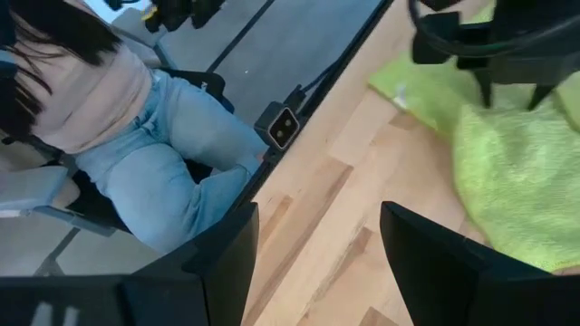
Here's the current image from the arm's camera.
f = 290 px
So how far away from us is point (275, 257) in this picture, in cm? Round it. 33 cm
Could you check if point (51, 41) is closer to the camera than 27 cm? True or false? false
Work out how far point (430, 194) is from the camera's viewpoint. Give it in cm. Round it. 31 cm
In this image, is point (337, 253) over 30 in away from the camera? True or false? false
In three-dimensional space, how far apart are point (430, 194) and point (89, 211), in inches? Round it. 31 in
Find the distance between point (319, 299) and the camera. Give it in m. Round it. 0.29 m
